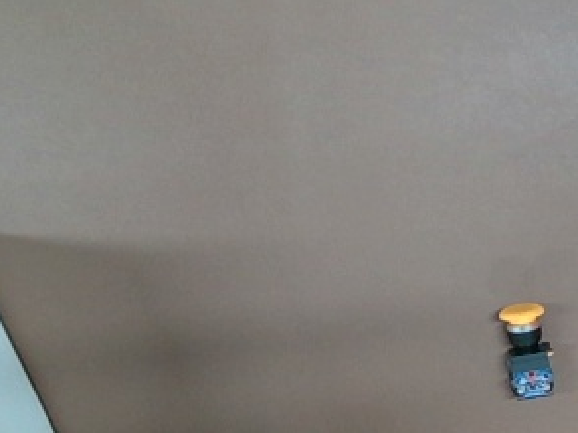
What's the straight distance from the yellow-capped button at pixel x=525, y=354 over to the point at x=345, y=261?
I'd say 0.173 m.
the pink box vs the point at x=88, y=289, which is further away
This photo doesn't show any pink box.
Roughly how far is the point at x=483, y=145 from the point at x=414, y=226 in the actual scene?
I get 0.089 m.
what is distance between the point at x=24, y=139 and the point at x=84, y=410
Approximately 0.244 m.
